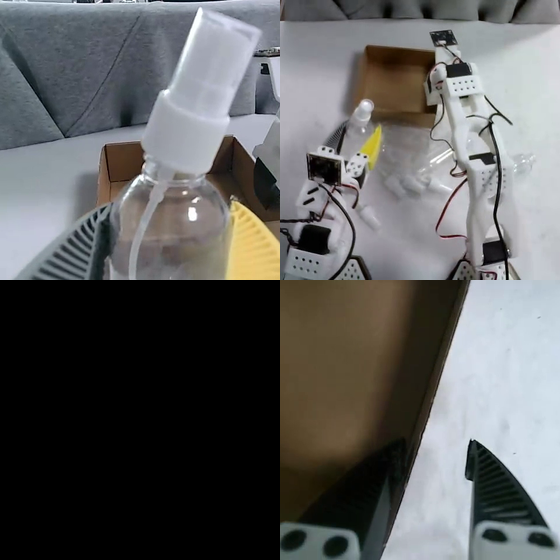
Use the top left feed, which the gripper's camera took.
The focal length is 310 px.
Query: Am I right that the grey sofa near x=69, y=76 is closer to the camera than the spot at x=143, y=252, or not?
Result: Nope
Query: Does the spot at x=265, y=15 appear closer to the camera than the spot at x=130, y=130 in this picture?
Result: Yep
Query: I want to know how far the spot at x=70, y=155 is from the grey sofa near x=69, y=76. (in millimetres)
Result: 110 mm
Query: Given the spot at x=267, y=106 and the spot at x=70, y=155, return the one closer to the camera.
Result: The spot at x=70, y=155
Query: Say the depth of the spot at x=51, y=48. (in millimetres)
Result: 422 mm
